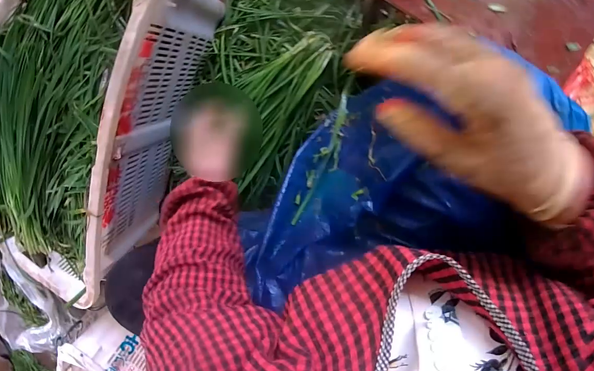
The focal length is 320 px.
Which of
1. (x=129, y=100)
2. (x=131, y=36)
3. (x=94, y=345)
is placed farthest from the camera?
(x=94, y=345)

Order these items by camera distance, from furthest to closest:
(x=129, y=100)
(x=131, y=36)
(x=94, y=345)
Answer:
(x=94, y=345) → (x=129, y=100) → (x=131, y=36)

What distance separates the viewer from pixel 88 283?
479 mm

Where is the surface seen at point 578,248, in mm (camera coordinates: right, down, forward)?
(170, 31, 136)

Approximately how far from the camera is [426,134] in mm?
170

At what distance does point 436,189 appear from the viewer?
0.299 m

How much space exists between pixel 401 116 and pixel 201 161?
370 mm

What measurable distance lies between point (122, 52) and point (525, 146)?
0.447 metres

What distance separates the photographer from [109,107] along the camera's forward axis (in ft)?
1.252

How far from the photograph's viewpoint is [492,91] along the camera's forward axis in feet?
0.439

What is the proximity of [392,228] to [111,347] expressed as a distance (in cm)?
80.3

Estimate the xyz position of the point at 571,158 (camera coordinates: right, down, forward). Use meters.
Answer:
(0.159, -0.024, 0.137)

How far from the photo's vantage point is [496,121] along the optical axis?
0.446ft

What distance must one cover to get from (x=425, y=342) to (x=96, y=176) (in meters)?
0.467

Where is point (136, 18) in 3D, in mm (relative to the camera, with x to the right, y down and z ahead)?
(-212, -225, 340)

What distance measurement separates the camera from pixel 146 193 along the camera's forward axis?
0.643 meters

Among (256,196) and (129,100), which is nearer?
(129,100)

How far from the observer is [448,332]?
0.586 ft

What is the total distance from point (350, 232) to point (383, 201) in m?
0.050

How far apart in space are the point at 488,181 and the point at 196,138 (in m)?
0.399

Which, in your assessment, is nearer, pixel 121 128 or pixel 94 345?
pixel 121 128

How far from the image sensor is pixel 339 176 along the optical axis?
0.442 metres
